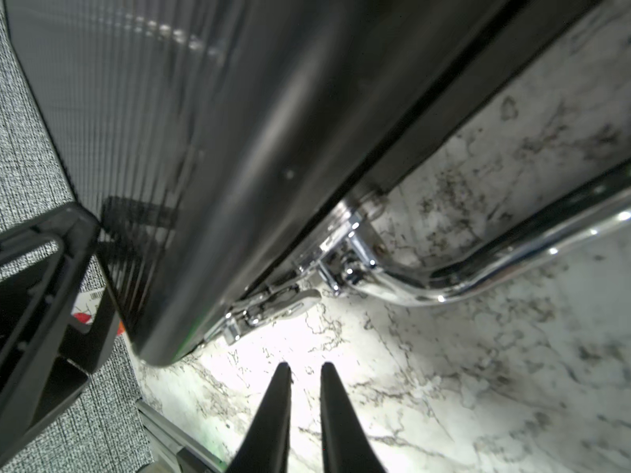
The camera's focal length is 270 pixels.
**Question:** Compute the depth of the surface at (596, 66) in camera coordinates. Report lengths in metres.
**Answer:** 0.058m.

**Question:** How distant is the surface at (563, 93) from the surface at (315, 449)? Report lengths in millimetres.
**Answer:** 181mm.

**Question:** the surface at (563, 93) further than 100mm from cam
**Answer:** No.

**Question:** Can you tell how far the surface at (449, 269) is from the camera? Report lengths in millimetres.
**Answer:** 83mm.

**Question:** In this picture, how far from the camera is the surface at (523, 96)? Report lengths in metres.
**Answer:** 0.066m.

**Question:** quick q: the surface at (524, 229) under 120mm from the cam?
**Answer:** Yes.

